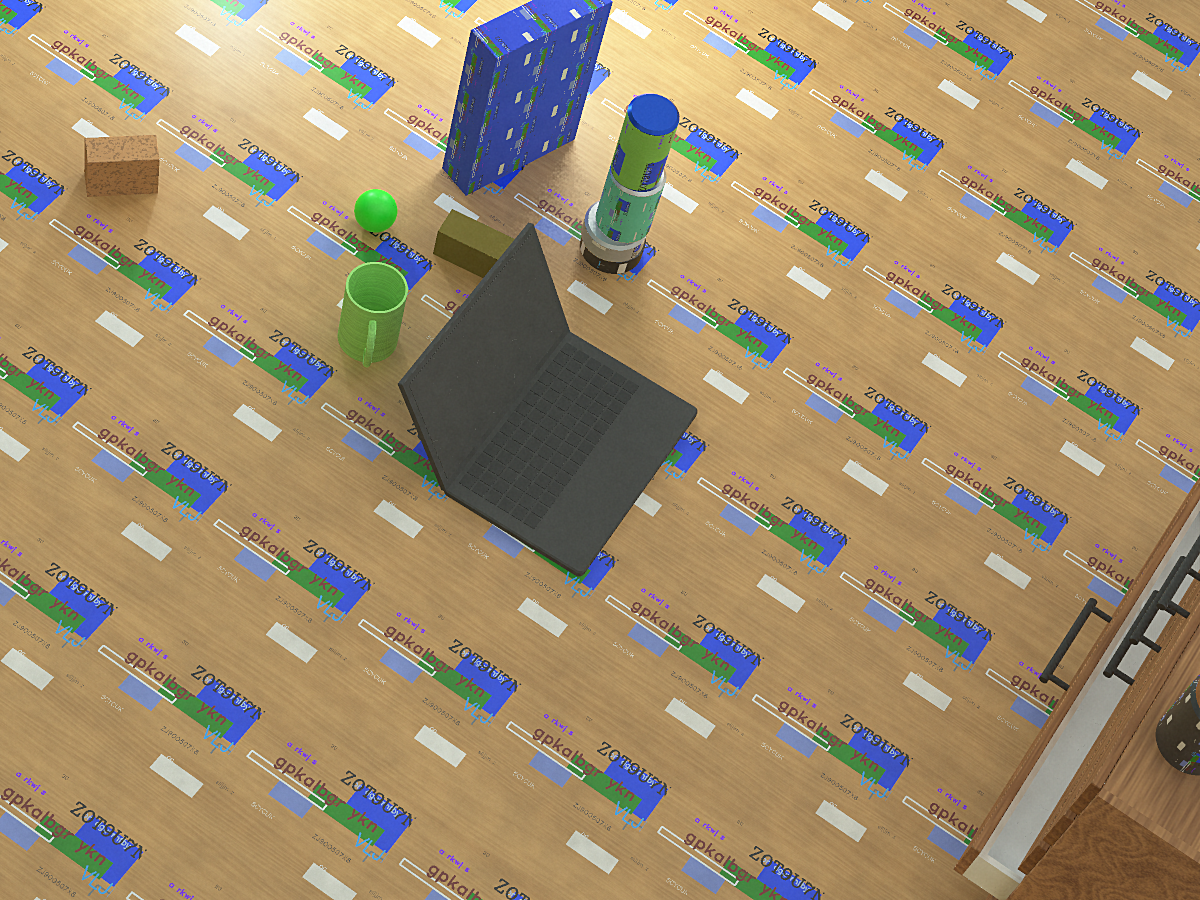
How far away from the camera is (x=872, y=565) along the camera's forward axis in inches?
124.99

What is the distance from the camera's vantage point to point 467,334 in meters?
3.069

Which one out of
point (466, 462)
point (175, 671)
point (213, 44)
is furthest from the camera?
point (213, 44)

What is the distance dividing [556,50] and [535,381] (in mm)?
425

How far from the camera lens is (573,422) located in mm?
3189

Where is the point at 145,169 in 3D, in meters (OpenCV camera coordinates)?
(-0.585, -0.361, 3.223)

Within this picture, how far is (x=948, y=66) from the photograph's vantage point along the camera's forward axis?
11.943 ft

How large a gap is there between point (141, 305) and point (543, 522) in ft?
1.918

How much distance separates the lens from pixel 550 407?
319.5 cm

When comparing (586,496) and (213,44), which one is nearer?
(586,496)

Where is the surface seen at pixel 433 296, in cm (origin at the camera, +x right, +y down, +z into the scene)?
(-21.7, -20.0, 326.7)

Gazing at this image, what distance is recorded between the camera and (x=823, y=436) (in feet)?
10.708

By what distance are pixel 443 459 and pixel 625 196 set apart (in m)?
0.419

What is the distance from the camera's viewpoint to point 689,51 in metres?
3.565

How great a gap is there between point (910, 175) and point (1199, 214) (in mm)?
428

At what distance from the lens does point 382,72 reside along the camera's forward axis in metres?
3.445

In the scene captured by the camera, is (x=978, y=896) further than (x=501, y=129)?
No
